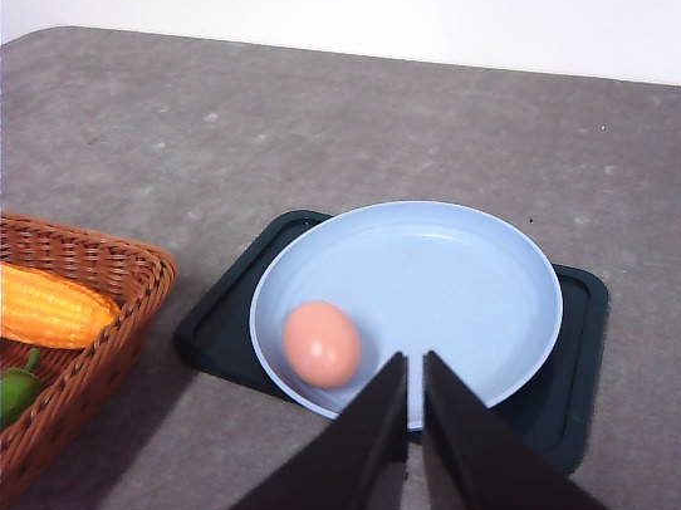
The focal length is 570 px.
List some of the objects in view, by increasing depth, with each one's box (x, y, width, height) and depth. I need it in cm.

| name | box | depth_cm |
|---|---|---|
| green pepper | [0, 348, 43, 82] | 30.8 |
| pink round object | [283, 300, 78, 88] | 32.4 |
| black tray | [175, 211, 433, 263] | 32.8 |
| yellow corn | [0, 263, 119, 86] | 34.5 |
| light blue plate | [250, 201, 312, 229] | 40.1 |

